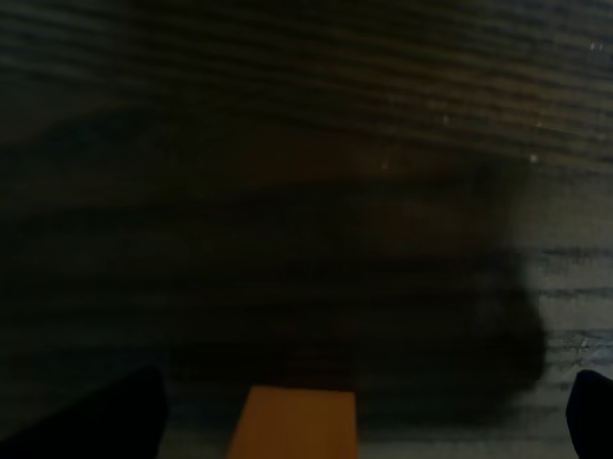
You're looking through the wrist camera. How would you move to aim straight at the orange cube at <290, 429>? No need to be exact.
You'd go 15 mm left and 5 mm down.
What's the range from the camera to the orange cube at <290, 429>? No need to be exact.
Maybe 94 mm.
